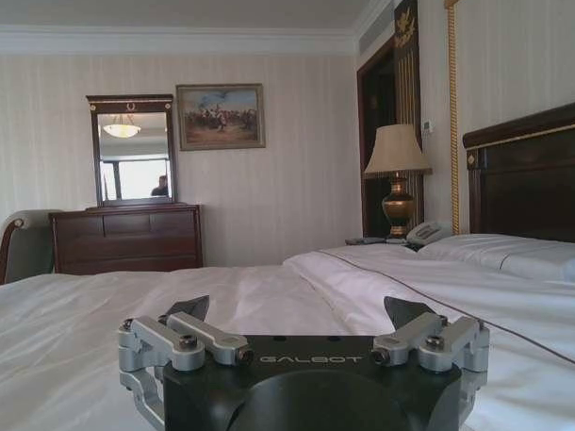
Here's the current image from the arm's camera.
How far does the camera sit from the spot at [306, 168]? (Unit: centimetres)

361.9

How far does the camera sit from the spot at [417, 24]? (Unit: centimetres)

250.0

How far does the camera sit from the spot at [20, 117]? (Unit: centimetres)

317.0

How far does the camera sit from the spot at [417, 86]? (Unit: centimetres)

252.9

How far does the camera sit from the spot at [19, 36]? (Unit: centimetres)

312.5

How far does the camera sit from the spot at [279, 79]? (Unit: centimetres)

354.8

